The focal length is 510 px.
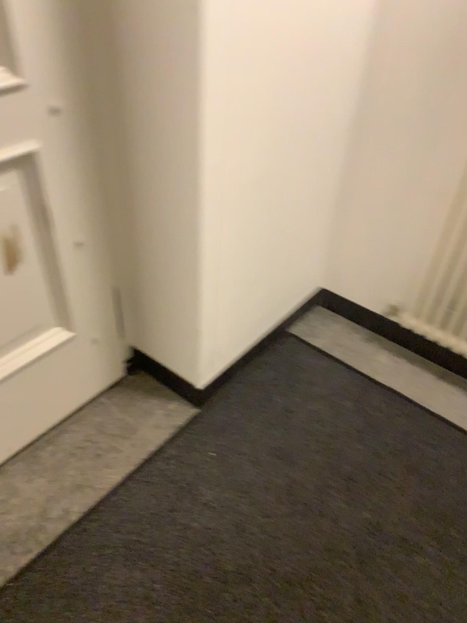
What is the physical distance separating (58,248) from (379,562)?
3.88ft

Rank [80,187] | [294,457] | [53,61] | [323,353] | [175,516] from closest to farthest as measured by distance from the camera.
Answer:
[53,61] → [80,187] → [175,516] → [294,457] → [323,353]

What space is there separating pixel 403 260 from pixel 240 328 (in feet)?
2.08

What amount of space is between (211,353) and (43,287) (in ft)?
1.87

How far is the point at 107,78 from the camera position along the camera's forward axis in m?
1.24

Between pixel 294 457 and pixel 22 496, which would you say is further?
pixel 294 457

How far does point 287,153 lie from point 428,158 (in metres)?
0.47

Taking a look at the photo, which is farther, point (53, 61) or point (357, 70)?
point (357, 70)

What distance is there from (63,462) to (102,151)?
92 centimetres

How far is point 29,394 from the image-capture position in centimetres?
150

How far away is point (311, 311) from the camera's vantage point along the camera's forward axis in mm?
2145

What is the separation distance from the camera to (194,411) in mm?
1721

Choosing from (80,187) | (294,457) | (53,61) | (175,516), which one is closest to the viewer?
(53,61)

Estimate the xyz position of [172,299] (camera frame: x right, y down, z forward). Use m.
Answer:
(-0.18, -0.02, 1.53)

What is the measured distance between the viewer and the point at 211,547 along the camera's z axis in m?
1.36

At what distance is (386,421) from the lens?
1715 millimetres

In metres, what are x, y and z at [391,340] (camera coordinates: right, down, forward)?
(0.62, 0.14, 2.01)

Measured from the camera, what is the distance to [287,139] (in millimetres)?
1461

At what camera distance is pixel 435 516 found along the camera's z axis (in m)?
1.47

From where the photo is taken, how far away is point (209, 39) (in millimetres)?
1047

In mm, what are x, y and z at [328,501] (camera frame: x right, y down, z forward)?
(277, 569, 1483)

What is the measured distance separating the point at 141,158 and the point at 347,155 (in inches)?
31.7
